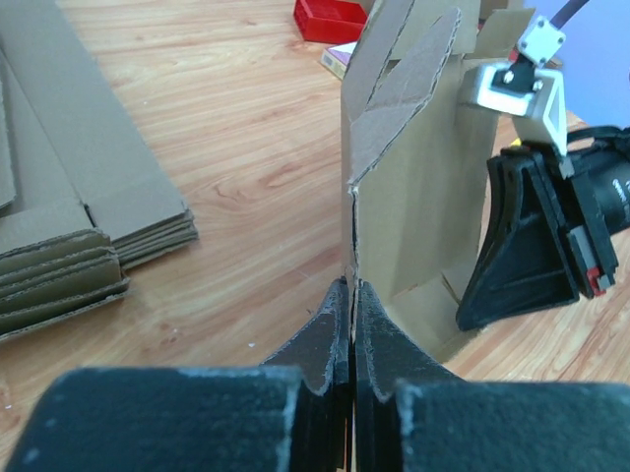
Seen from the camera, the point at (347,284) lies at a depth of 0.137 m.
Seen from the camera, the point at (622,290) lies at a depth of 0.417 m.
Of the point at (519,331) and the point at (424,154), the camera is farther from the point at (519,331).
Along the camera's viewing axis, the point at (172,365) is 0.278 m out.
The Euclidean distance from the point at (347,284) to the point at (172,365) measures 0.185 m.
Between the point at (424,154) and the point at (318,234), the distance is 0.121 m.
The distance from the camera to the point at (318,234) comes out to 0.373 m.
